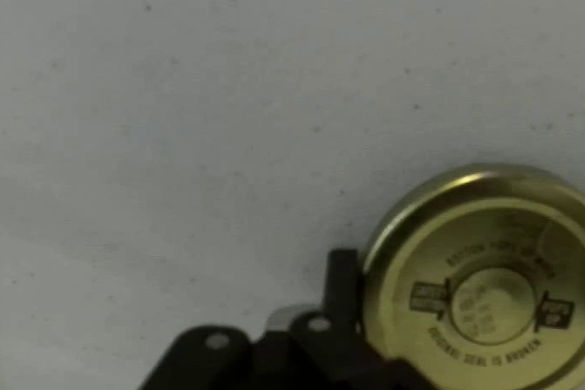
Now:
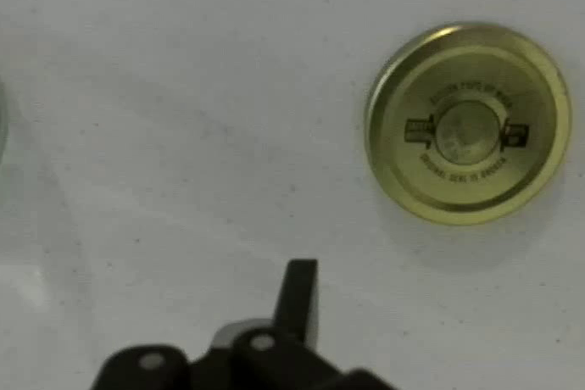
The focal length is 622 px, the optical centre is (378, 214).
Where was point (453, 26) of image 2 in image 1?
[481, 171]
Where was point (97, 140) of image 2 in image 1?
[32, 294]
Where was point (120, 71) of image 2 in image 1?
[60, 215]
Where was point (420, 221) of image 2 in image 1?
out of view
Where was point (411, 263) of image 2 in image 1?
out of view
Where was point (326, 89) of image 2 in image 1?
[318, 238]
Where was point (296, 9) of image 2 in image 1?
[281, 145]
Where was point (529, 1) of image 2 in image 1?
[577, 138]
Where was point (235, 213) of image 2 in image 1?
hidden
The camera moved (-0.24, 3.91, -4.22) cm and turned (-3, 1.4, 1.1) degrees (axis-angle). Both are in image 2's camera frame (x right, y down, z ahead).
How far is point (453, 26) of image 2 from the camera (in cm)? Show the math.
In image 1: (481, 171)
Lens distortion: small
With the camera's turn undone = (481, 171) rotated by (3, -1.4, -1.1) degrees = (465, 137)
Parallax in y = 137 - 26 = 111 px
Pixels from centre = 137 - 214 = -77 px
Depth = (focal length * move down - pixels from centre * move ahead) / parallax = (622 * 3.91 - (-77) * (-4.22)) / 111 = (2432.02 - 324.94) / 111 = 2107.08 / 111 = 19.0 cm
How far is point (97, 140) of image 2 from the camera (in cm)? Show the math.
In image 1: (32, 294)
Lens distortion: small
With the camera's turn undone = (32, 294) rotated by (3, -1.4, -1.1) degrees = (15, 269)
Parallax in y = 269 - 140 = 129 px
Pixels from centre = 269 - 214 = 55 px
Depth = (focal length * move down - pixels from centre * move ahead) / parallax = (622 * 3.91 - 55 * (-4.22)) / 129 = (2432.02 - (-232.1)) / 129 = 2664.12 / 129 = 20.7 cm
